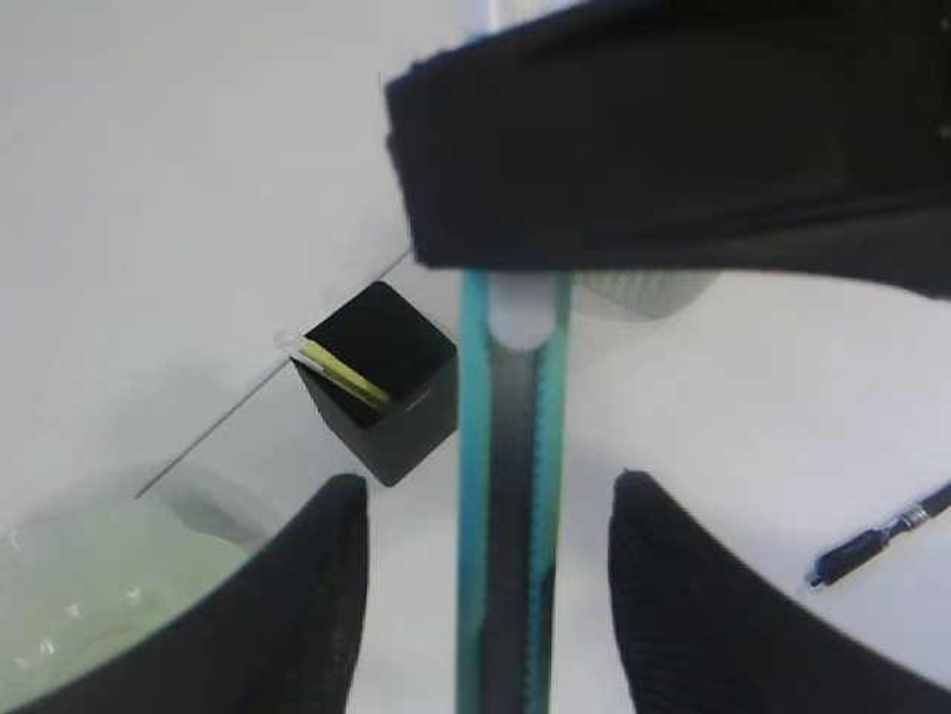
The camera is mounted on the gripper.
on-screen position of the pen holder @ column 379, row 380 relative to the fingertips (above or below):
Above.
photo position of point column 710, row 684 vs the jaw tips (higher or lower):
Lower.
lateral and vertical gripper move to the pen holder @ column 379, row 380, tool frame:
2.9 inches to the left, then 5.8 inches down.
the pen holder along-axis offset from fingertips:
14.9 inches.
